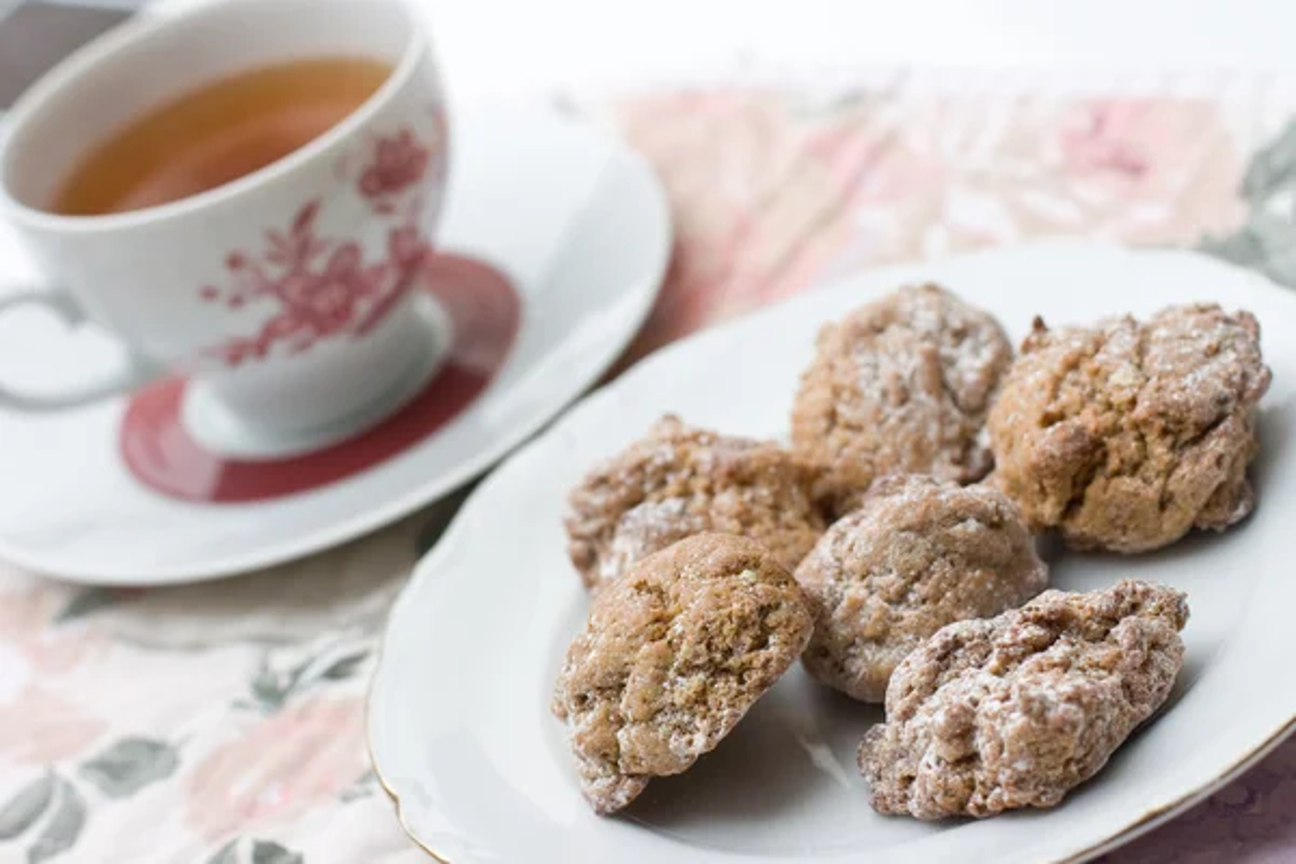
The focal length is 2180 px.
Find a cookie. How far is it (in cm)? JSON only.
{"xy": [1024, 703], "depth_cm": 31.1}
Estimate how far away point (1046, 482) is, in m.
0.350
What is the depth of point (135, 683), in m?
0.418
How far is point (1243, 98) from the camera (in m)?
0.466
